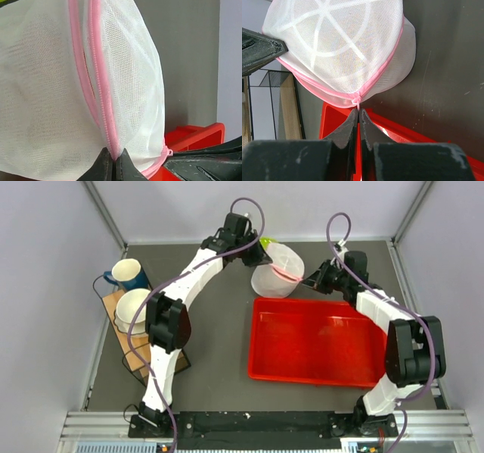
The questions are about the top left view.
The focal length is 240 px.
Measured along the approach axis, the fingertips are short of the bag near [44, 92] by 3.0 cm.
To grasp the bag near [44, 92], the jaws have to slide left.
